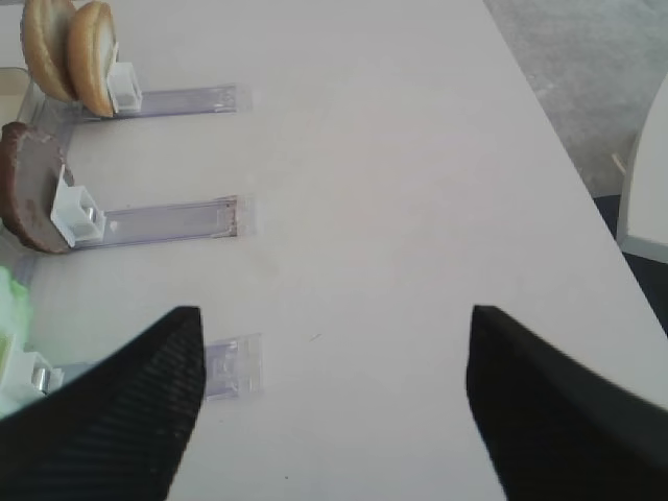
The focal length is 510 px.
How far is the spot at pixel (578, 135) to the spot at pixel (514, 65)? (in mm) 1298
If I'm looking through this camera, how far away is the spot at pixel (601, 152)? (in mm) 1619
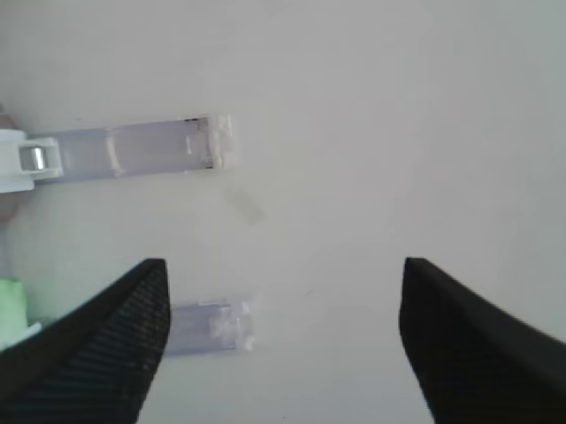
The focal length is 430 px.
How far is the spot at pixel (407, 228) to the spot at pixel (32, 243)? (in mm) 254
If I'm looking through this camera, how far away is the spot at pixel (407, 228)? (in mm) 290
